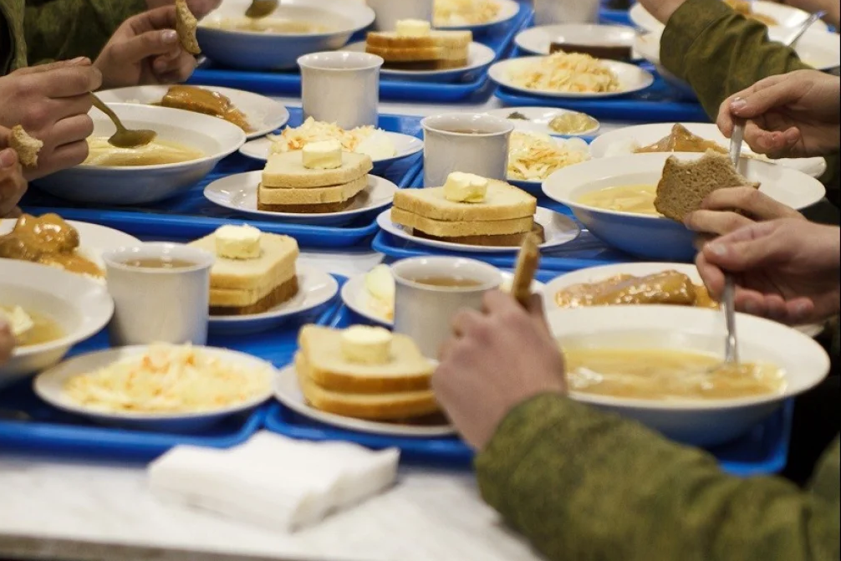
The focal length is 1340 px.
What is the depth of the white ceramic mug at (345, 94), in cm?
267.6
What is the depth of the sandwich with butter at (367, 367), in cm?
152.1
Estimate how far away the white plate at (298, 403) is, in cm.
149.6
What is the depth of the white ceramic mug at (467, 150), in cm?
230.5
